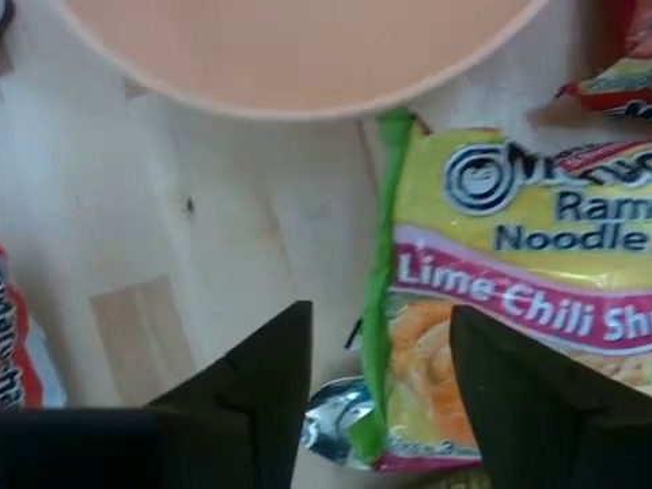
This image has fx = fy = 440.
**Give me the depth of the point at (276,265).
[A] 18.2 cm [B] 4.6 cm [C] 2.3 cm [D] 9.1 cm**
[A]

**If I drew a straight line from the point at (454,448) to the point at (276,265), how long would it be?
[A] 4.6 cm [B] 9.4 cm**
[B]

**What distance is the point at (459,400) from the camera at?
[A] 13.3 cm [B] 4.0 cm [C] 7.3 cm [D] 24.1 cm**
[A]

